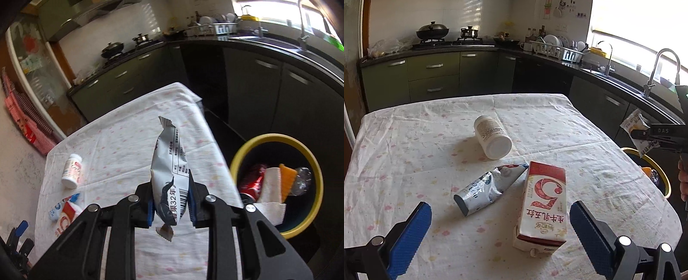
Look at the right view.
Estimate the camera's range to the point at (371, 39).
1055 mm
Estimate the camera's range to the point at (516, 270).
144 mm
Estimate the camera's range to the point at (398, 25).
1174 mm
Estimate the camera's range to the carton at (544, 205).
182 mm
Estimate the camera's range to the point at (504, 168).
238 mm
